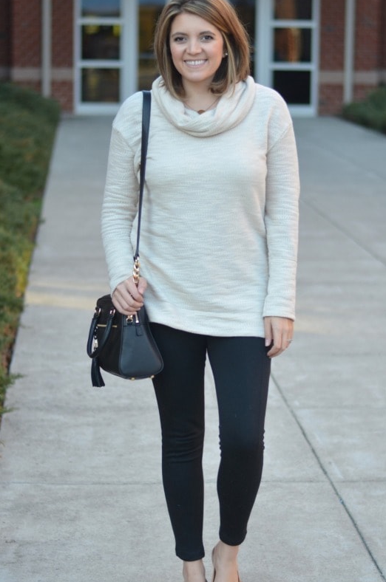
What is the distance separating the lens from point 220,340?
11.1ft

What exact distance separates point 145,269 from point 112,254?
4.3 inches

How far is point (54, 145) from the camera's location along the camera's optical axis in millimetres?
18485

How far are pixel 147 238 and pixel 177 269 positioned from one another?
14 cm

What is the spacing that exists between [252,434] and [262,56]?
73.6 ft

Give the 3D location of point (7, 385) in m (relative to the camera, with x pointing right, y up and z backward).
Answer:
(-0.95, -0.49, -6.00)

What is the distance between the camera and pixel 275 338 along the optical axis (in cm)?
334

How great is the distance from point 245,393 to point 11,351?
12.4 feet

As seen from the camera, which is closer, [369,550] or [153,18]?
[369,550]

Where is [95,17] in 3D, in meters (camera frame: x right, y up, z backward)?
(-2.08, 5.85, -25.03)

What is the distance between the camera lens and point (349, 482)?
4.79 meters

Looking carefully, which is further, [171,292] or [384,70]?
[384,70]

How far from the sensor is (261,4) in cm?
2497

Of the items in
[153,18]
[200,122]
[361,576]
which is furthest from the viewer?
[153,18]

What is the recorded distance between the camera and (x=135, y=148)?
3.40 meters

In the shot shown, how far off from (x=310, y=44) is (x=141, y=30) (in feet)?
12.0

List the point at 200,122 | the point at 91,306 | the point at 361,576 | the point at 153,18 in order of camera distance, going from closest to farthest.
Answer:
1. the point at 200,122
2. the point at 361,576
3. the point at 91,306
4. the point at 153,18

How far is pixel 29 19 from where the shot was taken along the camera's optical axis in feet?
81.2

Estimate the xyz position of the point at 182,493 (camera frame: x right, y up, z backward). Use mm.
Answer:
(-33, -618, -3534)

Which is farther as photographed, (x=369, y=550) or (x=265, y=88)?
(x=369, y=550)

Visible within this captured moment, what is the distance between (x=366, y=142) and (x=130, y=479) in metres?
15.4

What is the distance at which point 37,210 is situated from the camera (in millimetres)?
11588

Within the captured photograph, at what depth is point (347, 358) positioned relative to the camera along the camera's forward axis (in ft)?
22.1
